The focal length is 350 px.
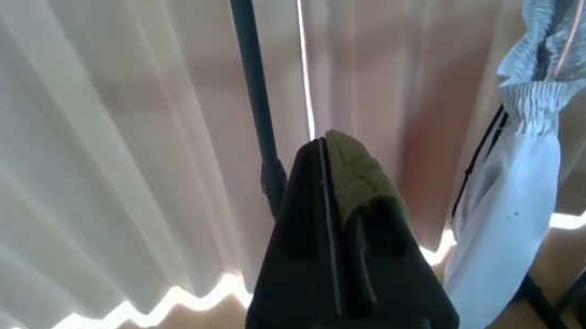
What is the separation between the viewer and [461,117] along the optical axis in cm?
77.7

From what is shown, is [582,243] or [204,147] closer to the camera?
[204,147]

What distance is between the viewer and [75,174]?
0.708 metres

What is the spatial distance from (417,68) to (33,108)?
0.693 metres

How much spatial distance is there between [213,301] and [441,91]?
98.1cm

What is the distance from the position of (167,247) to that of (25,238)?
30.8 centimetres

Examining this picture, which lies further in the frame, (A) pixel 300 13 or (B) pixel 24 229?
(B) pixel 24 229

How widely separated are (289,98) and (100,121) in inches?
13.60

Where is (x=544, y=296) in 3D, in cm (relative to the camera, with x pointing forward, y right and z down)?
(107.3, 79.7, 41.8)

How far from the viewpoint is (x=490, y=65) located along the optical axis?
697 millimetres

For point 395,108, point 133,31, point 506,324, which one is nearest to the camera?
point 133,31

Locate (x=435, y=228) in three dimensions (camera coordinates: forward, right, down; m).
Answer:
(1.067, 0.440, 0.196)

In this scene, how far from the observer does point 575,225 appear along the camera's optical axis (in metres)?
1.170

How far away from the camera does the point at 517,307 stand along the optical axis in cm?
105.7

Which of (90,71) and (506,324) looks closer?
(90,71)

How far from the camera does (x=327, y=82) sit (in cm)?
66.4

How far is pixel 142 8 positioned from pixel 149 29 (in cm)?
3.2

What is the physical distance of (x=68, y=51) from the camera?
548 millimetres

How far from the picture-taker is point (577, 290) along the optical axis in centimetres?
90.8

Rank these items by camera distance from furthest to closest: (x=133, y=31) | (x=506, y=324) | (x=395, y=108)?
(x=506, y=324) → (x=395, y=108) → (x=133, y=31)

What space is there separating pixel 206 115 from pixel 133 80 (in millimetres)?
133

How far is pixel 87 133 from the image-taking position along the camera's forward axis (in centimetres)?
65.0

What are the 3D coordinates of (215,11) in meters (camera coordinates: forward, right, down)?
(0.535, -0.118, -0.233)
